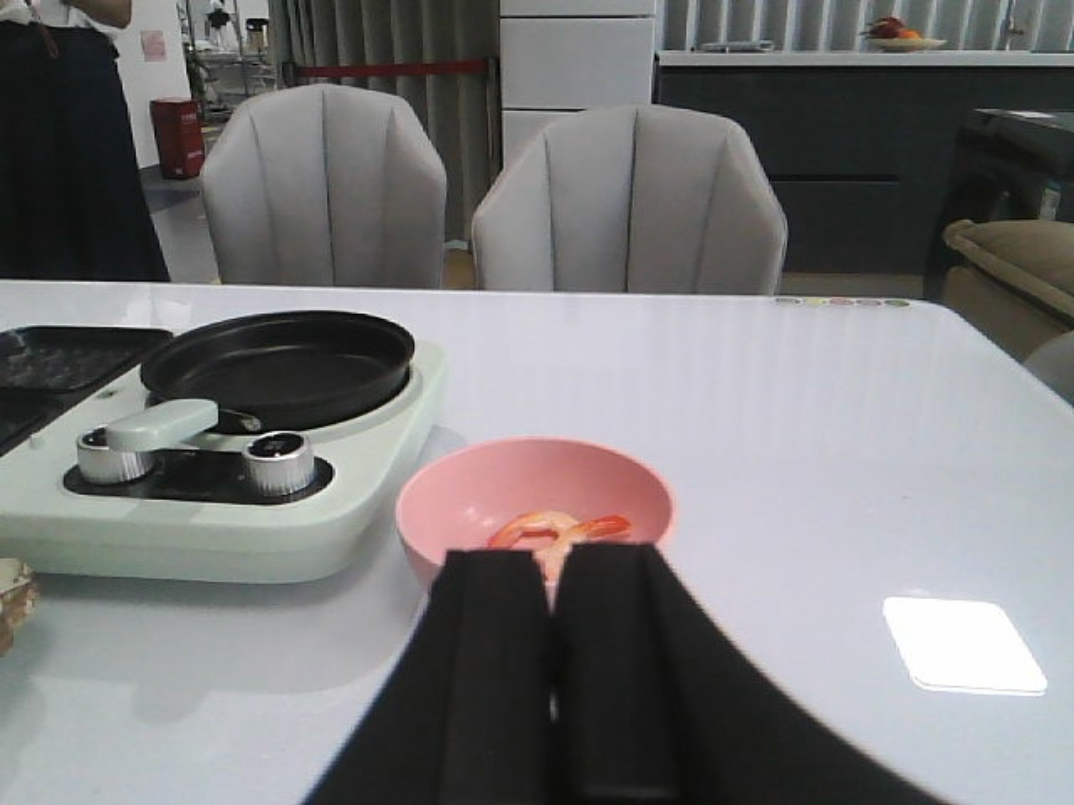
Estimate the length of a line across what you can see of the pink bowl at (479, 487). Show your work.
Actual size ≈ 13.3 cm
Edges: (399, 525), (659, 476)
Size in the image = √((659 − 399)² + (525 − 476)²) = 265 px
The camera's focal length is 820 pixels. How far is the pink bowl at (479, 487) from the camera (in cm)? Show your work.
Distance from the camera = focal length × actual size / size in the image = 820 × 13.3 / 265 = 41.2 cm
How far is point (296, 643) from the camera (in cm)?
39.0
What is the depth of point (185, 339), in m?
0.545
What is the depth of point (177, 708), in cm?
35.2
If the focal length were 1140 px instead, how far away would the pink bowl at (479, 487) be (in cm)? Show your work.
Distance from the camera = focal length × actual size / size in the image = 1140 × 13.3 / 265 = 57.2 cm
